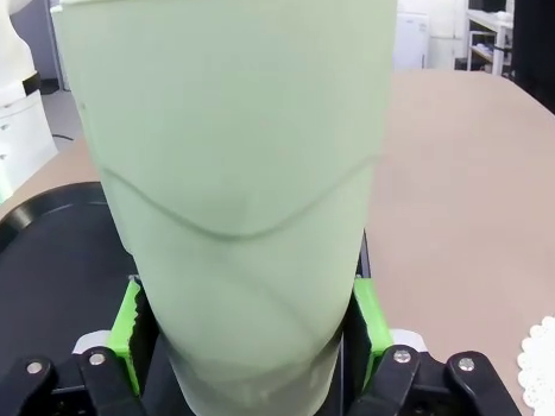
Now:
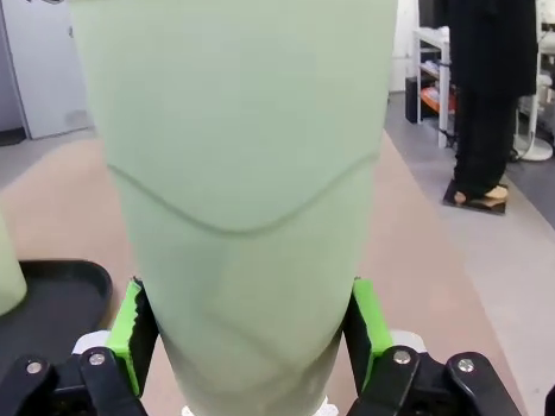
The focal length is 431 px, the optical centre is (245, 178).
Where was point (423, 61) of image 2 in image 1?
[475, 43]
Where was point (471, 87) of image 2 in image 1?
[533, 71]
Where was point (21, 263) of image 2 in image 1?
hidden
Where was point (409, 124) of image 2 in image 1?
hidden
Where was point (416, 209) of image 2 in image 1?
out of view
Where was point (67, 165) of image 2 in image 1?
hidden
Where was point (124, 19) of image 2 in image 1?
on the gripper
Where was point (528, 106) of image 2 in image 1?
out of view
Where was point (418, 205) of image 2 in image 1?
out of view
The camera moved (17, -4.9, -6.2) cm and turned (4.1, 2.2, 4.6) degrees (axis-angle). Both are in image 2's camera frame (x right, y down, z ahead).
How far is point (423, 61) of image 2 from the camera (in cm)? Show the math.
Same point in image 1: (475, 43)
Lens distortion: too large to triangulate
Depth by eye ~ 293.0 cm
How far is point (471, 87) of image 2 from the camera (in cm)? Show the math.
Same point in image 1: (533, 71)
Lens distortion: too large to triangulate
Depth by eye ~ 171.9 cm
